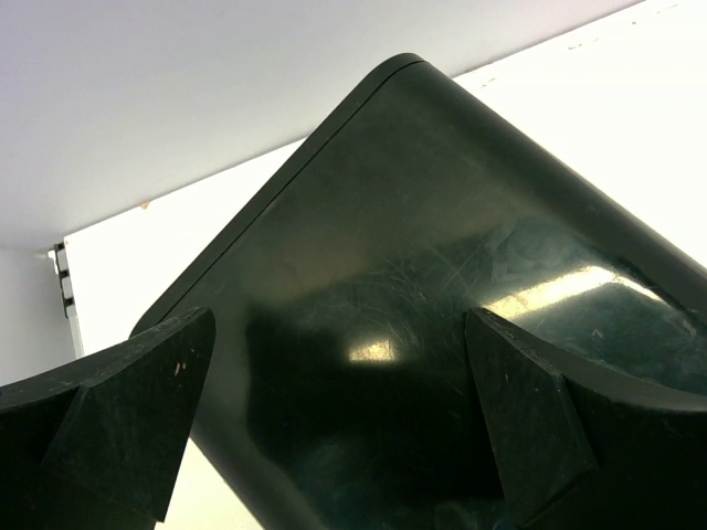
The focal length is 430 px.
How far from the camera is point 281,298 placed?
0.17 meters

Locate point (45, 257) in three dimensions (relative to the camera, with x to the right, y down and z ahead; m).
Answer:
(-0.305, -0.013, 0.418)

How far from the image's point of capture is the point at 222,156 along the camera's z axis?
361 mm

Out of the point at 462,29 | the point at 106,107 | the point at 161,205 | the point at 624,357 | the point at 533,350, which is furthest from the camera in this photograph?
the point at 161,205

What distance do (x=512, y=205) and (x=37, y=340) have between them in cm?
42.0

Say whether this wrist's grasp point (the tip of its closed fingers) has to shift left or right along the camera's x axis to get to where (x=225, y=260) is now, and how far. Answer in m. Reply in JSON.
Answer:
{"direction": "left", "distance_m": 0.048}

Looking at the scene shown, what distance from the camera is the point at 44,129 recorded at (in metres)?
0.27

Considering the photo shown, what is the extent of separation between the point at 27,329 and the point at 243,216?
323 mm

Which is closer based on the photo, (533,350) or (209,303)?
(533,350)

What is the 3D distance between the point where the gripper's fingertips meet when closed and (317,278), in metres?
0.03

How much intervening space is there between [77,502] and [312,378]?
3.54 inches

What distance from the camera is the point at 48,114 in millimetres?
262

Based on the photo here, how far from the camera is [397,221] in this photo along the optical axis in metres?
0.17

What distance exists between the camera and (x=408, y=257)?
16.2 cm

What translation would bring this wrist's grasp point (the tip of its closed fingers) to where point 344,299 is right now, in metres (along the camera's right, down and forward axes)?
(0.001, -0.005, 0.015)

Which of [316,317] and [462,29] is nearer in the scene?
[316,317]

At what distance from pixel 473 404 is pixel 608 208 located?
3.45 inches

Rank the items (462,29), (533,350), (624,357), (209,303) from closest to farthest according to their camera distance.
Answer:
(533,350)
(624,357)
(209,303)
(462,29)

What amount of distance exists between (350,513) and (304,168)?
13.2cm

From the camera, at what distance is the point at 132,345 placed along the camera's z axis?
0.11 metres

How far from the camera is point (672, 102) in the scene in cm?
31.8

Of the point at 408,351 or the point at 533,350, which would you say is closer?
the point at 533,350

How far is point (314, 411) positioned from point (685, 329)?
12.9cm

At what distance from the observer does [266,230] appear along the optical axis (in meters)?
0.18

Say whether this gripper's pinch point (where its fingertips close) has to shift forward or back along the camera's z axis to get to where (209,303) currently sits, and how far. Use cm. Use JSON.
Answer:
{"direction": "forward", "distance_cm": 2.6}

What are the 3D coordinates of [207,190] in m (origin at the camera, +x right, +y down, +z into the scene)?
(-0.132, -0.071, 0.381)

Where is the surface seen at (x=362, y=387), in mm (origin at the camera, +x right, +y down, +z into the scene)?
(2, 42, 158)
